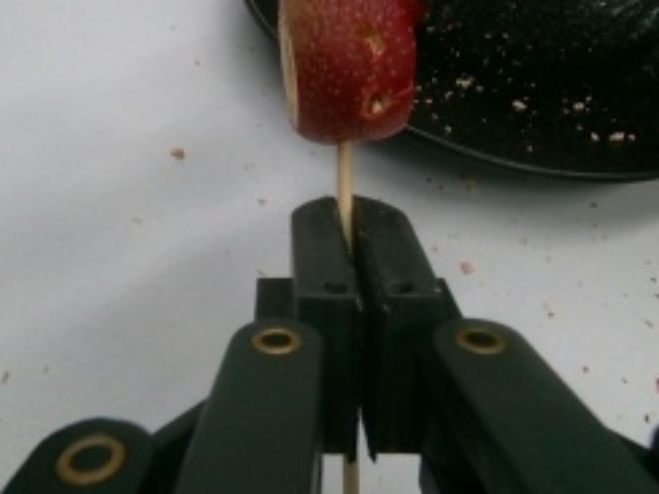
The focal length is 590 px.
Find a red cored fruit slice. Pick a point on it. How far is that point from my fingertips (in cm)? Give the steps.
Where the fingertips would meet: at (337, 247), depth ≈ 11.2 cm
Red cored fruit slice: at (349, 12), depth ≈ 8.2 cm
Forward = object depth - fingertip depth = 8.2 - 11.2 = -3.0 cm
Right of the fingertips ≈ -0.1 cm
Down from the fingertips ≈ -3.5 cm
Straight-line distance = √(forward² + right² + down²) = √((-3.0)² + (-0.1)² + (-3.5)²) = 4.6 cm
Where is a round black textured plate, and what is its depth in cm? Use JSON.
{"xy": [584, 79], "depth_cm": 23.0}
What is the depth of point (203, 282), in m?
0.160
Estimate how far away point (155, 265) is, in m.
0.161
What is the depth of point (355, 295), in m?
0.079
